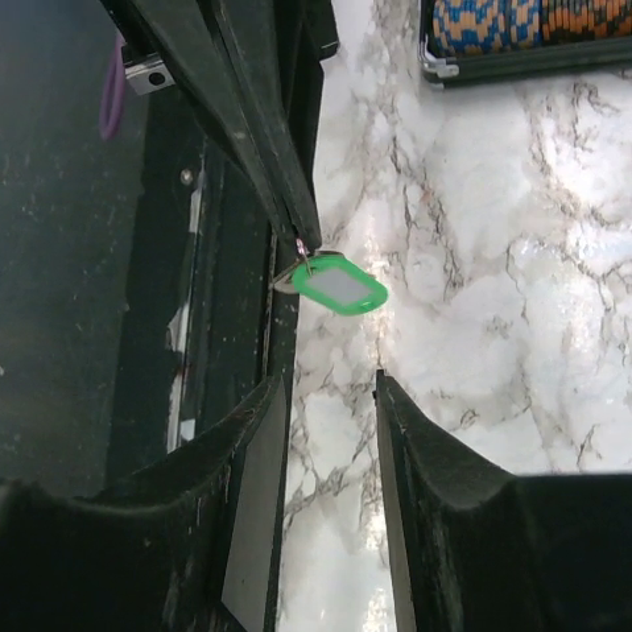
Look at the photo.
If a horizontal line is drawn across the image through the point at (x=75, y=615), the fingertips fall above it.
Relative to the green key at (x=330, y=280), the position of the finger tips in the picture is lower.
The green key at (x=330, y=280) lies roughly 0.037 m from the fingertips.
